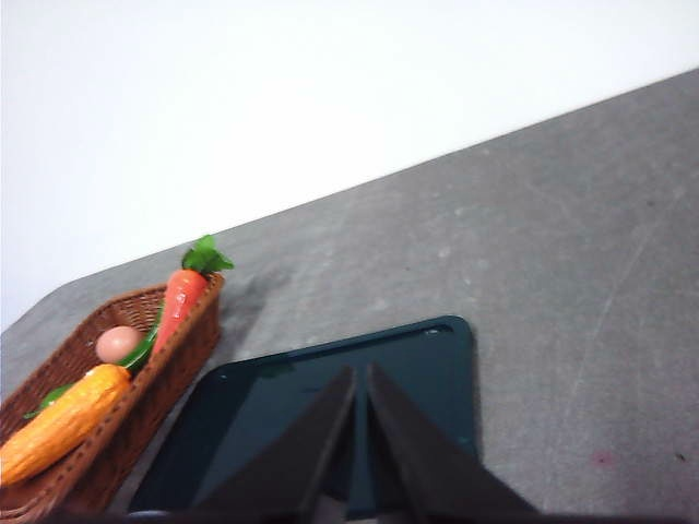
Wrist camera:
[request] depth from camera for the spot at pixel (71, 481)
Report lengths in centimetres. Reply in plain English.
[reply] The z-distance from the camera to the spot at pixel (71, 481) is 34.2 centimetres.
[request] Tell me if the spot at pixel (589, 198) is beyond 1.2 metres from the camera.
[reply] no
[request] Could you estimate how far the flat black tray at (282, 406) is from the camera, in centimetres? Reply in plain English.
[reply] The distance from the camera to the flat black tray at (282, 406) is 40.6 centimetres.
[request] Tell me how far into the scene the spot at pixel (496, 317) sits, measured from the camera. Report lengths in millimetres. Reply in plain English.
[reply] The range from the camera to the spot at pixel (496, 317) is 391 millimetres.
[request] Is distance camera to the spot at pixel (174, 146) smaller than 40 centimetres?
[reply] no
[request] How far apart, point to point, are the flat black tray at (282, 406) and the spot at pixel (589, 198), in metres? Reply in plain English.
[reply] The distance separating the flat black tray at (282, 406) and the spot at pixel (589, 198) is roughly 0.344 metres.
